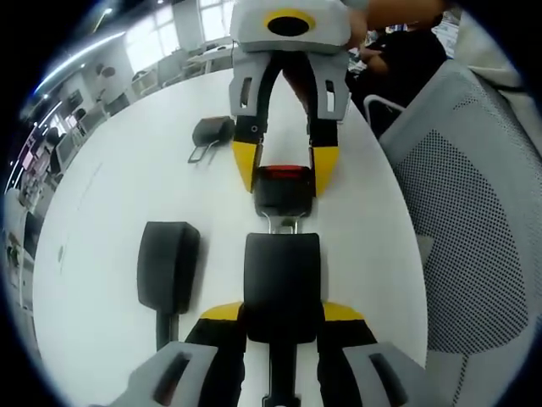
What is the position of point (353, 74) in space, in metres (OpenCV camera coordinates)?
(0.432, -0.821, 0.737)

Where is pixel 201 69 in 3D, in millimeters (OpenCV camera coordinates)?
(-798, -1518, 1285)

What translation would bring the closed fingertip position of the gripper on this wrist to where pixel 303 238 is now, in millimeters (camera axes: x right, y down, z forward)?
(13, -43, 6)

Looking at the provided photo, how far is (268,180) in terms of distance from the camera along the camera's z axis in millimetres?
149

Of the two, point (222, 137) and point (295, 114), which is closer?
point (222, 137)

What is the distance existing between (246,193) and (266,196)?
3.7cm

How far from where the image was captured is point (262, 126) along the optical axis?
0.456 ft

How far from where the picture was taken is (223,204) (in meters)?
0.171

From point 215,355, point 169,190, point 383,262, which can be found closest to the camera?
point 215,355

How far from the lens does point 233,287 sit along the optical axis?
0.435ft

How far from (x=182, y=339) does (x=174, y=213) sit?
0.410ft

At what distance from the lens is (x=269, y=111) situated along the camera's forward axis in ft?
0.843

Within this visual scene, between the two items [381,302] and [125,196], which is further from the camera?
[125,196]

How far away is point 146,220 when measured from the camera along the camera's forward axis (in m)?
0.165

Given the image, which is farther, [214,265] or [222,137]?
[222,137]

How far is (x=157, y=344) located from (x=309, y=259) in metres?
0.147

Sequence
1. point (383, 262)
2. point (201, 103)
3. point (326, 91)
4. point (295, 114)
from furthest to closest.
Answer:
point (201, 103) → point (295, 114) → point (383, 262) → point (326, 91)

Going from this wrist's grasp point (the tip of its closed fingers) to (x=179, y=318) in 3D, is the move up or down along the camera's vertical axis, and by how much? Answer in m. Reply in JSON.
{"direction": "down", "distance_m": 0.028}

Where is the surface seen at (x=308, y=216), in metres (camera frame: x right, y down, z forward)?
(0.027, 0.000, 0.161)

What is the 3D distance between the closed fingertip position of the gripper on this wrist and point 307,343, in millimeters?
41

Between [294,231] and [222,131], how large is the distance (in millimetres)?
159

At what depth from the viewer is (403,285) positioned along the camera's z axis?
0.125 metres

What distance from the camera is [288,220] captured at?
155 mm

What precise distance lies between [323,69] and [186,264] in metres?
0.189

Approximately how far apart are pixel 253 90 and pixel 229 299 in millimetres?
171

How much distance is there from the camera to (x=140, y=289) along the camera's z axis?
0.108 m

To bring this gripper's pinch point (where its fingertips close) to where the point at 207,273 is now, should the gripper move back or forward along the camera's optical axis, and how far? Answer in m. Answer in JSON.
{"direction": "forward", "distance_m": 0.023}
